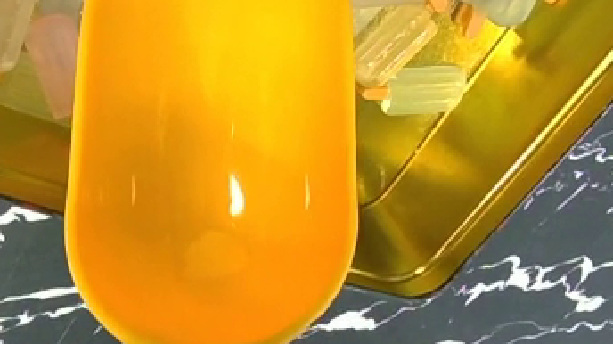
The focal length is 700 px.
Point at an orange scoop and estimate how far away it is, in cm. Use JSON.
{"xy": [212, 147], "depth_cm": 11.6}
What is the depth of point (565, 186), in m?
0.32
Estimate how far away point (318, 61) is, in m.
0.12
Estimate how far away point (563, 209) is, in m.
0.33
